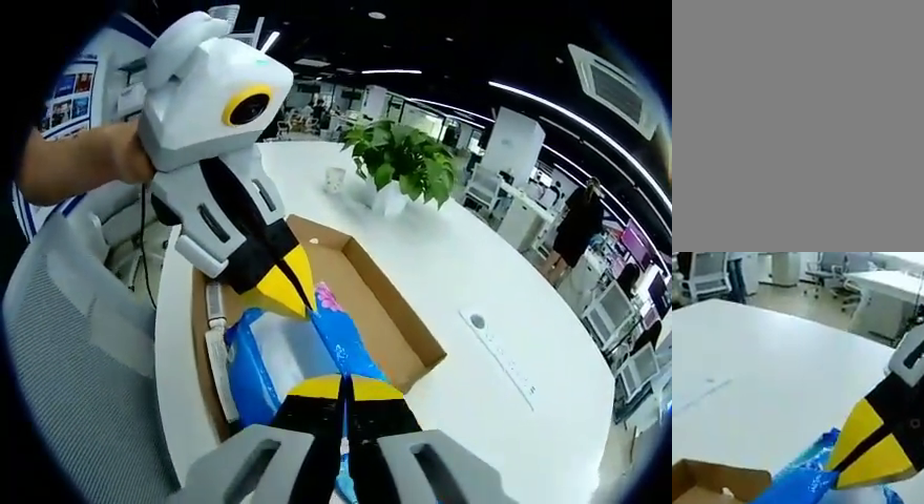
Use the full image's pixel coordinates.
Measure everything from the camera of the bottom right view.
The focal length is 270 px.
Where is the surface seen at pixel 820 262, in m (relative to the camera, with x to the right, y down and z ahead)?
(0.432, -2.125, 4.567)

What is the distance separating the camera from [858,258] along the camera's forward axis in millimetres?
3905

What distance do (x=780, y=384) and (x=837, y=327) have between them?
111.18 inches

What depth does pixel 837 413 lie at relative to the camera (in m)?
0.486

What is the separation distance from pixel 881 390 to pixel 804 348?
0.587 metres

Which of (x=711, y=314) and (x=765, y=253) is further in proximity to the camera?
(x=765, y=253)

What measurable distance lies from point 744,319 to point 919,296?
158.5 centimetres

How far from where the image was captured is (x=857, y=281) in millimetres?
2199

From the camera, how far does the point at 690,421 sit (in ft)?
1.439

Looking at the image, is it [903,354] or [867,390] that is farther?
[867,390]

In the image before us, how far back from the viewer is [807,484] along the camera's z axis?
0.135m

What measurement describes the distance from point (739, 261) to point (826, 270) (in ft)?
5.839

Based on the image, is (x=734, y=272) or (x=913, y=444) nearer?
(x=913, y=444)

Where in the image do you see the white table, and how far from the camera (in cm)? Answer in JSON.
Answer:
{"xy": [725, 381], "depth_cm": 55.6}

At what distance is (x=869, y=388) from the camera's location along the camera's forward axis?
572mm

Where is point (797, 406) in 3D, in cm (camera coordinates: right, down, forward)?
(-0.1, 5.3, 49.7)

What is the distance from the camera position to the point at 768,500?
138 mm

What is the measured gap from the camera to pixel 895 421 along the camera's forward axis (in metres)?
0.128
